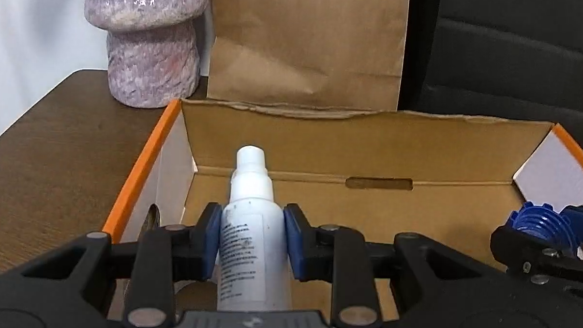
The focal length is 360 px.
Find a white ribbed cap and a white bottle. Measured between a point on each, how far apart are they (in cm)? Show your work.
White ribbed cap: pixel (251, 180), depth: about 15.3 cm
White bottle: pixel (254, 281), depth: about 11.4 cm
Difference in the image plane: about 2.9 cm
Depth difference = 15.3 - 11.4 = 3.9 cm
Total distance = sqrt(difference in the image plane^2 + depth difference^2) = sqrt(2.9^2 + 3.9^2) = 4.9 cm
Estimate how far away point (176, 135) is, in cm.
24.6
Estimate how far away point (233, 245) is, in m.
0.127
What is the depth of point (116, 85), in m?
0.376
